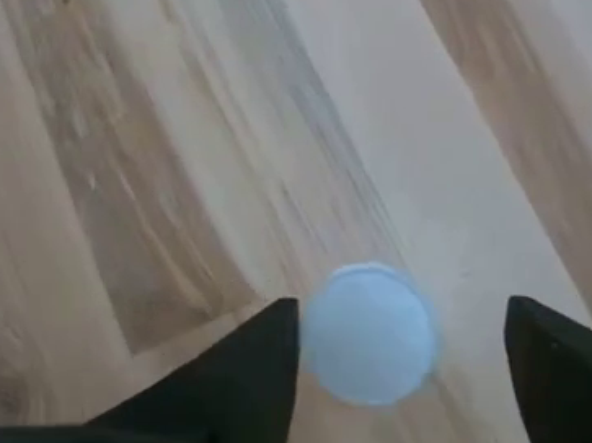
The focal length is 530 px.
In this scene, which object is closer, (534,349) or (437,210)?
(534,349)

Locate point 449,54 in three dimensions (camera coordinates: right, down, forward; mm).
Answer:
(53, -57, 176)

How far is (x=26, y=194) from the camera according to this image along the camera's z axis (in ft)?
0.563

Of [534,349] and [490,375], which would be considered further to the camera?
[490,375]

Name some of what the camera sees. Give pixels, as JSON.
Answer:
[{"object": "standing bottle", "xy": [369, 334]}]

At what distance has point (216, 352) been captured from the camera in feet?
0.256

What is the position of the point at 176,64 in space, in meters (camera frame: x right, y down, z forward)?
(-0.039, -0.052, 0.179)

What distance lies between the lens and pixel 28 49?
0.599 ft

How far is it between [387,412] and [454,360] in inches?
0.99

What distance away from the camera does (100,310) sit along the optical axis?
16.3 centimetres

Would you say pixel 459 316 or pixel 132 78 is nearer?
pixel 459 316

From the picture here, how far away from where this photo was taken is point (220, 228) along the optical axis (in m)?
0.166

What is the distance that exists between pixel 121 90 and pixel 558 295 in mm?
154

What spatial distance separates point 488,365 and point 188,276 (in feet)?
0.310

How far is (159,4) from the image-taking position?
184 mm

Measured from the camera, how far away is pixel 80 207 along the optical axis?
17.0cm

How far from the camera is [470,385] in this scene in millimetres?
152
